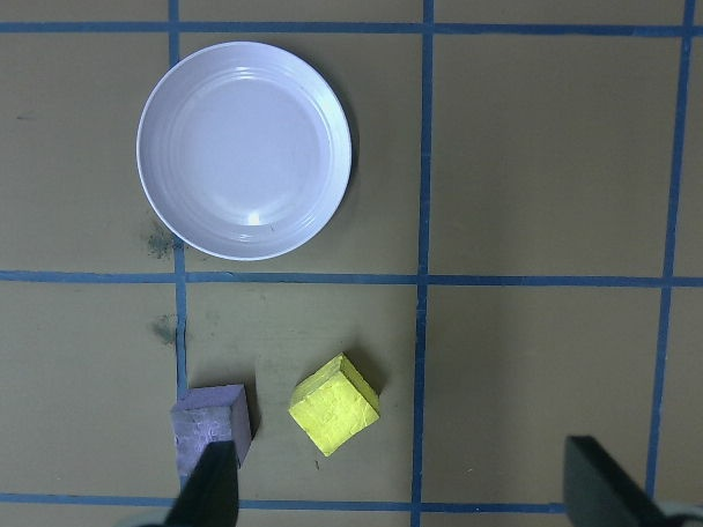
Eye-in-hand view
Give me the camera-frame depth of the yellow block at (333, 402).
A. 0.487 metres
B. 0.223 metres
A. 0.487 metres
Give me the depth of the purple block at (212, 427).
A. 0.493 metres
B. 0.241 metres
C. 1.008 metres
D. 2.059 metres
A. 0.493 metres
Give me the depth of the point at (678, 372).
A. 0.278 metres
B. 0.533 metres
B. 0.533 metres
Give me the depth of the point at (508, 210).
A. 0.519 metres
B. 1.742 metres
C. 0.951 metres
A. 0.519 metres
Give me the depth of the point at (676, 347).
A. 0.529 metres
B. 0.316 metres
A. 0.529 metres
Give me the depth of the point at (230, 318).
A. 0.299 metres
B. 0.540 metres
B. 0.540 metres
